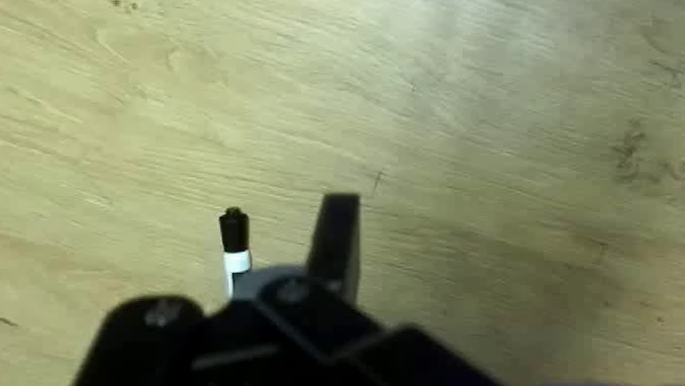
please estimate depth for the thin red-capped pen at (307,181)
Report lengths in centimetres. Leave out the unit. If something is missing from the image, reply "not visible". not visible
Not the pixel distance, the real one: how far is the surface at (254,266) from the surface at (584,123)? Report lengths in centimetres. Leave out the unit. 24.0
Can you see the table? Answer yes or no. yes
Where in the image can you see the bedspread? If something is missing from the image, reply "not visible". not visible
